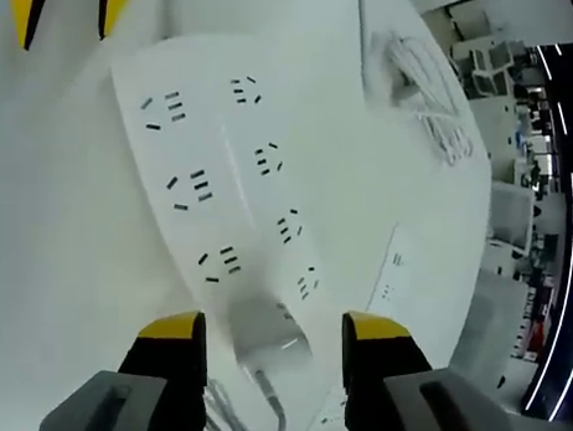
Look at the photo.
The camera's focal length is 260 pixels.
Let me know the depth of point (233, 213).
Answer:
About 15.3 centimetres from the camera.
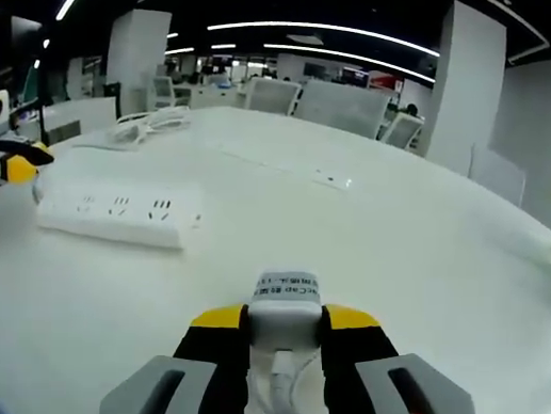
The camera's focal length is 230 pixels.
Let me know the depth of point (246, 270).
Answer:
About 17.9 centimetres from the camera.
